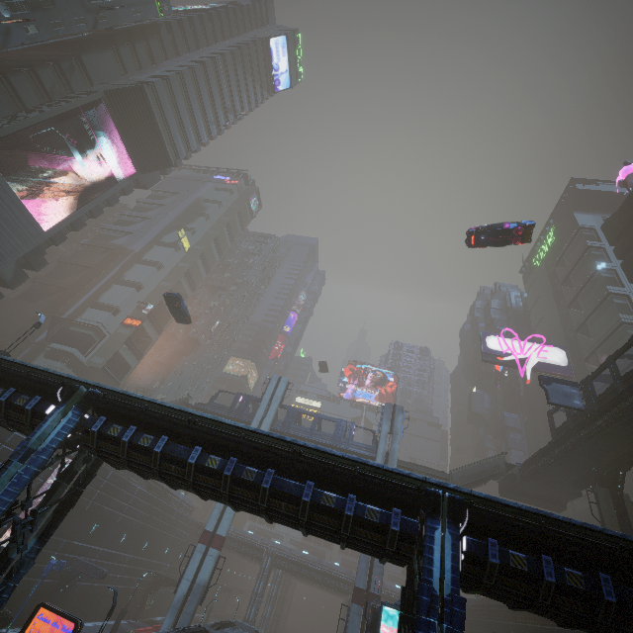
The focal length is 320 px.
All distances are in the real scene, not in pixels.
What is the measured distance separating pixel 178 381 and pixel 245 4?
2994 inches

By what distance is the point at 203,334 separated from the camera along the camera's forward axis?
71812 millimetres

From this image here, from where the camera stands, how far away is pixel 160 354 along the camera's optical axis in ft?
233

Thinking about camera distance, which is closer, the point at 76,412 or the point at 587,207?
the point at 76,412

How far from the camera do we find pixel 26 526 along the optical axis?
10891 mm

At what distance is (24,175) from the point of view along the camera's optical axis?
45969 mm

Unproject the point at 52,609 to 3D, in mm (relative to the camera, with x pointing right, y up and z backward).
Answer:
(-11946, -13290, -14344)

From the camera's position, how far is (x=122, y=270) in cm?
5897

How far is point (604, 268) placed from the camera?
166 feet

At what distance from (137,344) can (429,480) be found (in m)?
57.2

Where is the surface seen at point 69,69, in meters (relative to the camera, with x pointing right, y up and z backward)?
(-26.70, 26.70, -34.25)

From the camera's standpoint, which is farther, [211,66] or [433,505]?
[211,66]

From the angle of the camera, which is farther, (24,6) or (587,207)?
(587,207)

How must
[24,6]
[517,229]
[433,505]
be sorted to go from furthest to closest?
1. [24,6]
2. [517,229]
3. [433,505]

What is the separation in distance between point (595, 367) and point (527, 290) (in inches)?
1316

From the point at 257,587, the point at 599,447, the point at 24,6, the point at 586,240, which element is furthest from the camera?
the point at 586,240

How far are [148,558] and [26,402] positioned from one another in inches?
1656

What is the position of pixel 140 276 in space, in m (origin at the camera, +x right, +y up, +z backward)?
(-31.95, 7.29, -57.59)

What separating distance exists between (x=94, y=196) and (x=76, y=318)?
909 inches

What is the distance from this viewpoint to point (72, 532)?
29031 mm

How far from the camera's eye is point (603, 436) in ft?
76.6

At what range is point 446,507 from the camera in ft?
30.7

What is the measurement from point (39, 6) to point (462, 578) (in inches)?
2019
